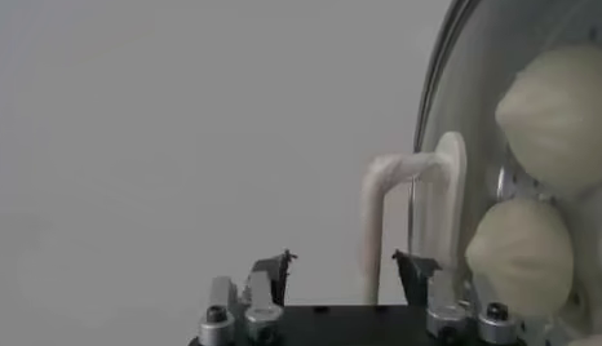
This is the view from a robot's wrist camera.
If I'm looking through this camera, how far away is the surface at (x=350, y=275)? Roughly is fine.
About 52 cm from the camera.
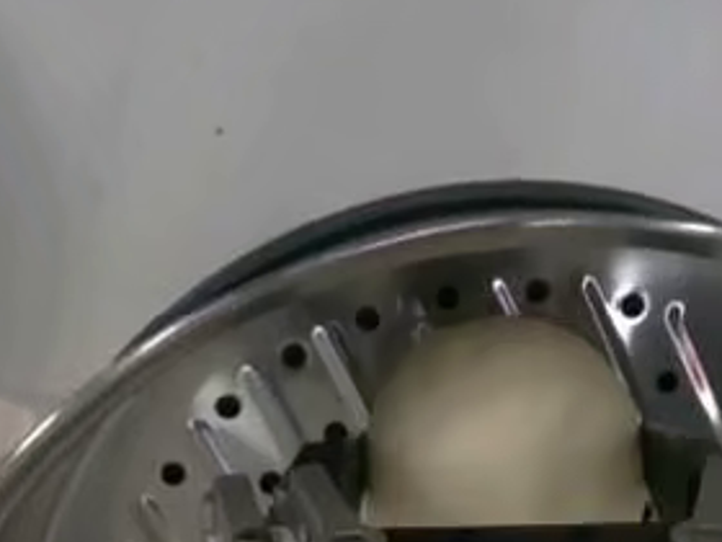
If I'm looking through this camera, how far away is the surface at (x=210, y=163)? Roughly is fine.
About 38 cm from the camera.
